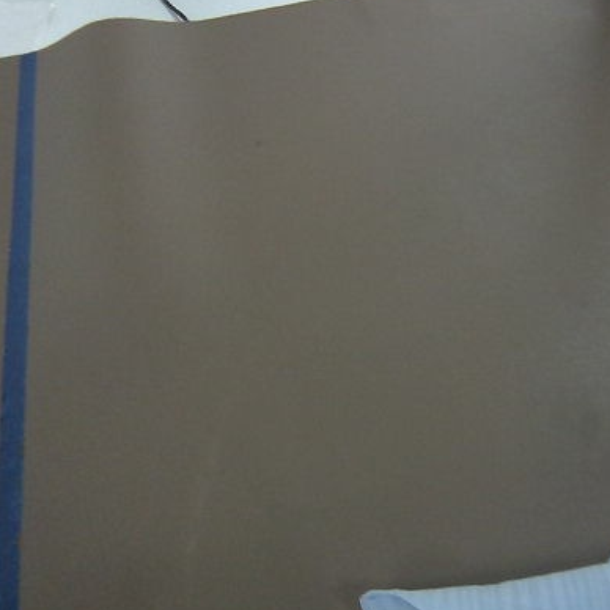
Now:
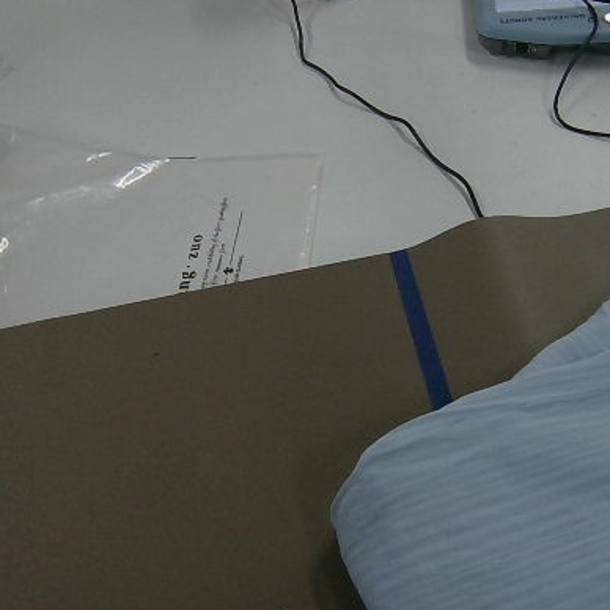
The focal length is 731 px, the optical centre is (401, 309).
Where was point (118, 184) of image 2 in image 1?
out of view
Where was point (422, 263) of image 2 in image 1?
[47, 63]
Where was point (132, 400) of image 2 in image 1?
out of view
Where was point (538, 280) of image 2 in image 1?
[149, 75]
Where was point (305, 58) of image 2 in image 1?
out of view
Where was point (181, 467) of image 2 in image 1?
out of view
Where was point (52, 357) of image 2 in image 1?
out of view
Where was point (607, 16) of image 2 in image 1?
out of view
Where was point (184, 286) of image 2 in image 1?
out of view
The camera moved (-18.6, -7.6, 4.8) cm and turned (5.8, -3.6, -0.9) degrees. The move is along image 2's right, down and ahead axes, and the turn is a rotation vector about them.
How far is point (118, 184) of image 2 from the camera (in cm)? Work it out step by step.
Match in image 1: out of view, so can't triangulate
Depth ≈ 61.3 cm
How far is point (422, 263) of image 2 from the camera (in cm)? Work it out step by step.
Match in image 1: (47, 63)
Lens distortion: small
With the camera's turn undone = (47, 63) rotated by (-5.8, 3.6, 0.9) degrees = (114, 144)
Disparity in x = 114 - 422 = -308 px
Pixels from centre = 114 - 401 = -287 px
Depth = (focal length × move right - pixels from centre × move ahead) / disparity = (731 × (-18.6) - (-287) × 4.8) / (-308) = (-13596.6 - (-1377.6)) / (-308) = -12219 / (-308) = 39.7 cm
